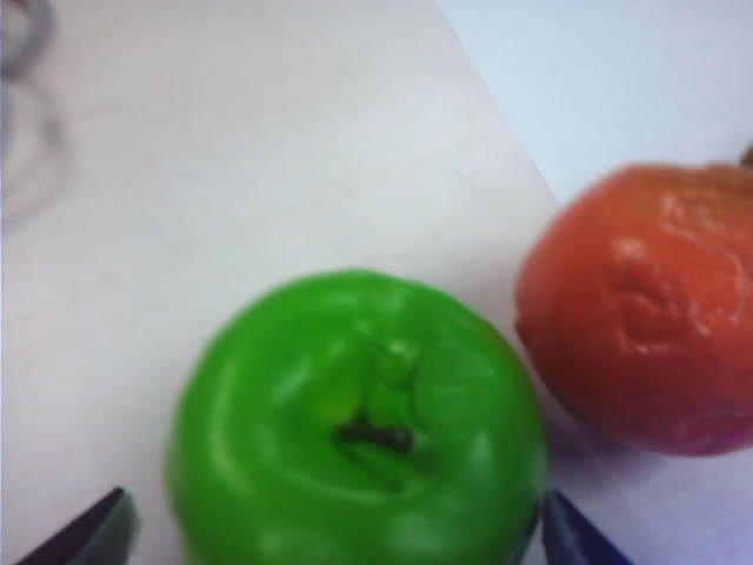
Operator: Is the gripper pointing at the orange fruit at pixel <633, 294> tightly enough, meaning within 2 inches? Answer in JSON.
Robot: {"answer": false}
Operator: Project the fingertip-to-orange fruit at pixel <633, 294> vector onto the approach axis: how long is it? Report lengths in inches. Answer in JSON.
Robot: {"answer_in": 1.4}
